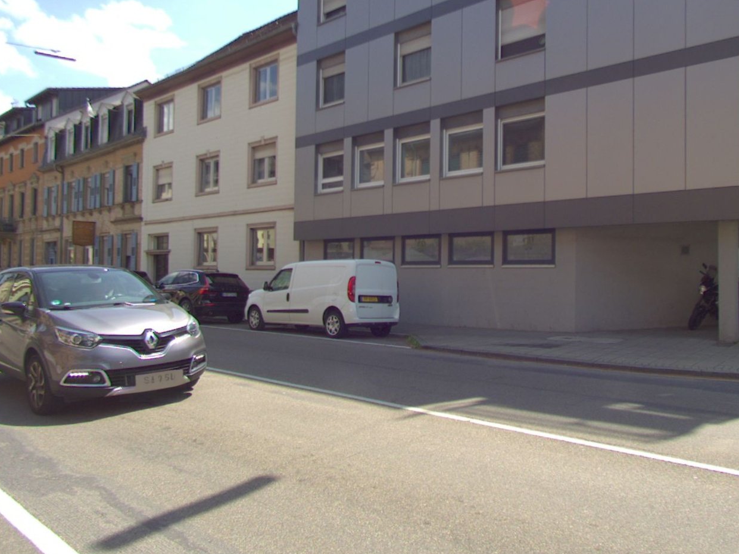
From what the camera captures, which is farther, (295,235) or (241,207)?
(241,207)

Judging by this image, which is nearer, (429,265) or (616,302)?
(616,302)

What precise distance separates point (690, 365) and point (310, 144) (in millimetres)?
14172

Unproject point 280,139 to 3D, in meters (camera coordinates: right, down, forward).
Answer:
(-3.17, -4.84, 21.56)

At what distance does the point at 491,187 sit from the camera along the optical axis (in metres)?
14.7

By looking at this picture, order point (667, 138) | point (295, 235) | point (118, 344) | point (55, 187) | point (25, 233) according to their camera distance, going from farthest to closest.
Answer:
point (25, 233)
point (55, 187)
point (295, 235)
point (667, 138)
point (118, 344)

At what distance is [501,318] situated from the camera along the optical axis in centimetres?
1501

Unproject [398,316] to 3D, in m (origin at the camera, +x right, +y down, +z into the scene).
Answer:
(0.74, 0.95, 14.59)

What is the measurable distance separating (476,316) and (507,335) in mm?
1784

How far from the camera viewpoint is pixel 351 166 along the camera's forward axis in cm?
1836

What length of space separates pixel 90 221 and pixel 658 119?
31.1 meters

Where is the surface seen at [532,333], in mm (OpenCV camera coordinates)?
(3952, 1339, 14204)

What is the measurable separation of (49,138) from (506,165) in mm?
34203

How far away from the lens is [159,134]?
28706 mm

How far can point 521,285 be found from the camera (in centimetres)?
1460

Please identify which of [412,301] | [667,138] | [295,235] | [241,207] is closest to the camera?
[667,138]

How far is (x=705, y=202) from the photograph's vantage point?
11.1 meters

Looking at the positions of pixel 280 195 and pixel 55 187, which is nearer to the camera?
pixel 280 195

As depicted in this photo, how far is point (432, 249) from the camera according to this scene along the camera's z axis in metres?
16.7

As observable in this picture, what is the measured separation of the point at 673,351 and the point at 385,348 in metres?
5.42

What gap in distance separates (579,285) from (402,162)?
6456mm

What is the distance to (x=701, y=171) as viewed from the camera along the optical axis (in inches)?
440

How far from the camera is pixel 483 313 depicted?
1537 centimetres
